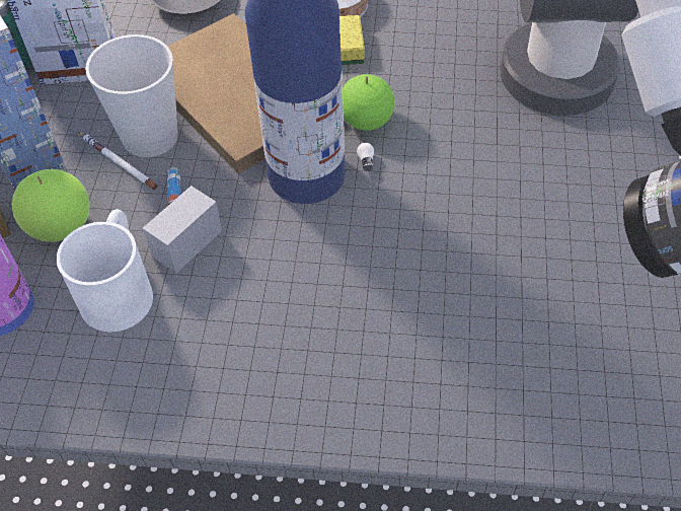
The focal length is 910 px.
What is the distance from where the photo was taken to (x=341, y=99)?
3.056ft

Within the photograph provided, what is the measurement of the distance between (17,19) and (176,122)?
0.695ft

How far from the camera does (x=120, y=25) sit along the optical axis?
1.20m

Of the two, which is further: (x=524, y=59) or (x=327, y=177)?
(x=524, y=59)

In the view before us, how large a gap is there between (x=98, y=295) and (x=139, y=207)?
0.17 metres

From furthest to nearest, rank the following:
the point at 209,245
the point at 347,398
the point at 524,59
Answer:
the point at 524,59 → the point at 209,245 → the point at 347,398

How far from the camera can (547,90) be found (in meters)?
1.06

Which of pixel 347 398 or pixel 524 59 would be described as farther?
pixel 524 59

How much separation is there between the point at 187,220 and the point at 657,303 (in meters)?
0.49

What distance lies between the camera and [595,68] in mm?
1081

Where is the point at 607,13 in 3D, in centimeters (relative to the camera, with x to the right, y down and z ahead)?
(29.0, -26.3, 98.1)

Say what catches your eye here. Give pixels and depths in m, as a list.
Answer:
- block [182,229]: 0.936 m
- cup [143,108]: 0.988 m
- mug [101,262]: 0.946 m

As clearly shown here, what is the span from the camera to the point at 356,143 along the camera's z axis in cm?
106.7

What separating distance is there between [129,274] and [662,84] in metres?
0.53

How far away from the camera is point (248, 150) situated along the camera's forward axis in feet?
3.39

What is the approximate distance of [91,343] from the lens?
3.016 ft

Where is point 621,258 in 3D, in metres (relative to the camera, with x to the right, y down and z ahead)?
(0.300, 0.003, 0.961)

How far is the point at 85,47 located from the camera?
1.10 metres
